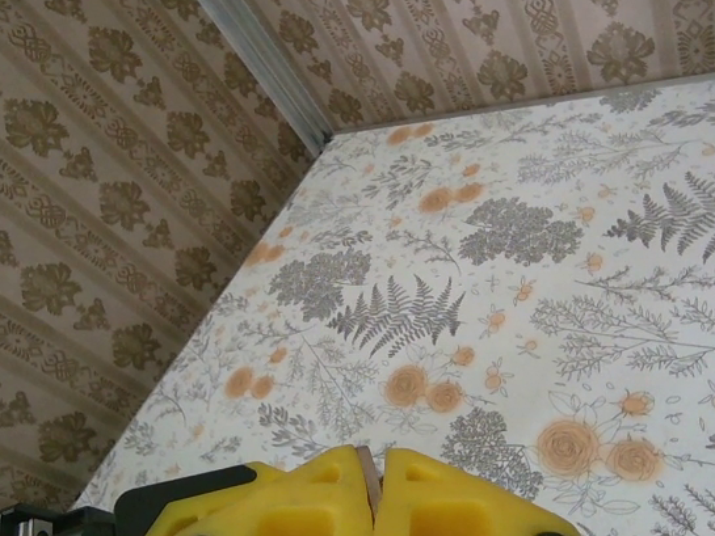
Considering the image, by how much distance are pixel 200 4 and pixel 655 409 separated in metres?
0.77

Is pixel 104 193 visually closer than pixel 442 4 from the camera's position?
No

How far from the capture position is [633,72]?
565 millimetres

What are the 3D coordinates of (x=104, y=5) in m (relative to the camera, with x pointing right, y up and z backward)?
(-0.322, 0.333, -0.659)

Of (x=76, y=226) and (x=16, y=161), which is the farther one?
(x=76, y=226)

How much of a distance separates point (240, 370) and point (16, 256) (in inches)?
11.87

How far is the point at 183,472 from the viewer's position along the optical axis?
1.735ft

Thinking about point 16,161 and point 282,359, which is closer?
point 282,359

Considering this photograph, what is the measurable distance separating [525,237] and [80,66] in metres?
0.57

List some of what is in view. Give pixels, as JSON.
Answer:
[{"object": "key", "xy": [365, 463]}]

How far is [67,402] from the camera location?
25.86 inches

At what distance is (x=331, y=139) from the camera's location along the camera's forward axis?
3.004ft

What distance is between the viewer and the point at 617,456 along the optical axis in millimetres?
324

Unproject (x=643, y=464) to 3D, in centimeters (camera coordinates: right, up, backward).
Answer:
(17.9, -12.3, -31.2)

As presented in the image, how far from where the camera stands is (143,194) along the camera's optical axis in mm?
713

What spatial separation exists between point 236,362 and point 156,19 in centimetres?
48.3

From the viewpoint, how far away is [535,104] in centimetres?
64.1

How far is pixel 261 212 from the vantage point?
0.85 meters
